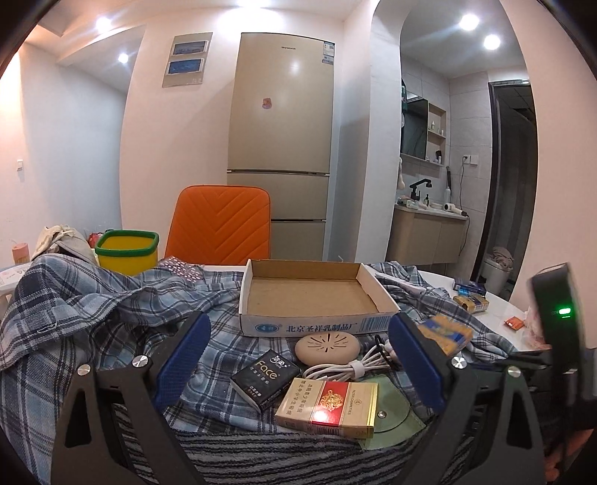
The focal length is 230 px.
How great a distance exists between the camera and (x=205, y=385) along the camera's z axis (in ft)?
0.693

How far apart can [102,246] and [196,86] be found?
151.5cm

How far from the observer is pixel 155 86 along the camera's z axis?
1.149m

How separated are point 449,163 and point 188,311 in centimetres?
249.1

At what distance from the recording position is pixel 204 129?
1.375 meters

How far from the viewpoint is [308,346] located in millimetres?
270

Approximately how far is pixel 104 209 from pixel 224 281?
328.0 cm

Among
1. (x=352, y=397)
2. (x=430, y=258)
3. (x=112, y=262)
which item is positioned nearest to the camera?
(x=352, y=397)

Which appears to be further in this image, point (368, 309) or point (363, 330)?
point (368, 309)

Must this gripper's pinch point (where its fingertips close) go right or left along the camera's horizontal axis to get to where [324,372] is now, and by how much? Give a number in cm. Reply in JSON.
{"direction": "right", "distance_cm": 2.9}

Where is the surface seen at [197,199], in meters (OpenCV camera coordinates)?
(-0.339, -0.168, 0.712)

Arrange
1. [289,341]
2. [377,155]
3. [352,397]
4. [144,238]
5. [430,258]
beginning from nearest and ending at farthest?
[352,397]
[289,341]
[144,238]
[377,155]
[430,258]

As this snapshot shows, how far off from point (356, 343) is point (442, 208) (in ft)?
6.811

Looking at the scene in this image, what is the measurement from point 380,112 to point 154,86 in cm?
163.4

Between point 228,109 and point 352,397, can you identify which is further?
point 228,109

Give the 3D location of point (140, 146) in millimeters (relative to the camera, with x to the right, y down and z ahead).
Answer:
(-1176, -764, 1289)

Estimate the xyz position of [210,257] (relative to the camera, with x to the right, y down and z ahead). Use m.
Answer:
(-0.290, 0.029, 0.725)

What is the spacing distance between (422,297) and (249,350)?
0.324m

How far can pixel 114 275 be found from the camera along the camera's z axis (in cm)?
23.0

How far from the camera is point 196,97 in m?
1.272

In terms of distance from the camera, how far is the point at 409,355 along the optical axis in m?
0.085

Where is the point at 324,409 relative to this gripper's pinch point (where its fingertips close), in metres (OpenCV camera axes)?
(0.024, 0.109, 0.038)

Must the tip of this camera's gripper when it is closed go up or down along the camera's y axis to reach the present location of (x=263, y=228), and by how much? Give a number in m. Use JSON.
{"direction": "up", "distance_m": 0.099}

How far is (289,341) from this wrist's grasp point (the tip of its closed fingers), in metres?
0.198

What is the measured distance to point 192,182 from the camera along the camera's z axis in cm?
148.6

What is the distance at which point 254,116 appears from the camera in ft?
3.215
